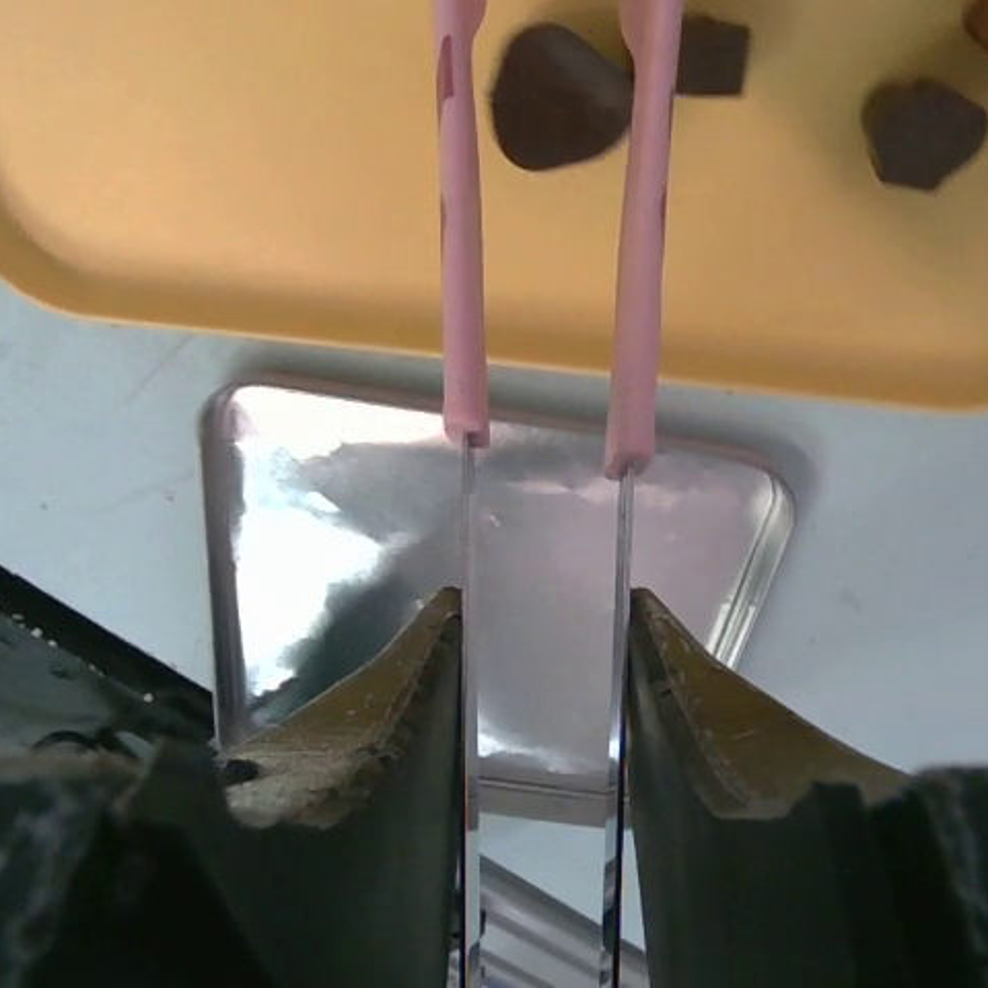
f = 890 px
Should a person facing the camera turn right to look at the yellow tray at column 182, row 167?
yes
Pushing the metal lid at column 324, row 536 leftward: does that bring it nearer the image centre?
no
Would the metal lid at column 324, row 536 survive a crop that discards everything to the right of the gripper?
yes
